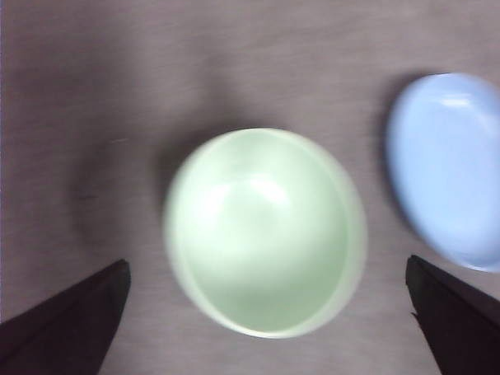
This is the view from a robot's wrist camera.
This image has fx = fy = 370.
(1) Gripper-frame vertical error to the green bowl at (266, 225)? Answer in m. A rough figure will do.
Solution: Down by 0.07m
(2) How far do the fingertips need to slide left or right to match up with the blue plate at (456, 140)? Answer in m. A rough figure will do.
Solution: Right by 0.20m
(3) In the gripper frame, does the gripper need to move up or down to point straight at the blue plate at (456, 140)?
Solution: Down
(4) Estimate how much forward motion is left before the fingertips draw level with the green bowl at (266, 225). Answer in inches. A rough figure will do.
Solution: 7in
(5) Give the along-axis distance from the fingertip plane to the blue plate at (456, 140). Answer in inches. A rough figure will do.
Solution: 11in
